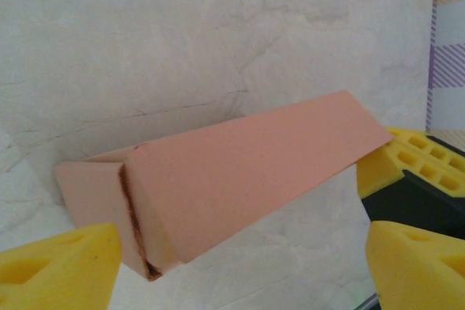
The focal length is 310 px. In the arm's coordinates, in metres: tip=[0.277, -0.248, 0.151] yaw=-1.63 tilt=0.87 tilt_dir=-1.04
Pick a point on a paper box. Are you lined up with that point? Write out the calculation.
Paper box: at (237, 175)
Spot straight below the gripper: (218, 229)
Offset right in the image ≈ 0.014 m
Offset up in the image ≈ 0.015 m
Image right, in the arm's axes = (cos(yaw), sin(yaw)) = (cos(-1.63), sin(-1.63)) = (-0.059, -0.998)
Image up, in the arm's axes = (-sin(yaw), cos(yaw)) = (0.998, -0.059)
Move = offset right * image right + offset up * image up = 0.014 * (-0.059, -0.998) + 0.015 * (0.998, -0.059) = (0.014, -0.015) m
New position = tip + move = (0.277, -0.248) + (0.014, -0.015) = (0.291, -0.263) m
Distance to move = sqrt(0.014^2 + (-0.015)^2) = 0.021 m
Lined up (within 0.02 m)? 0.021 >= 0.02, so no
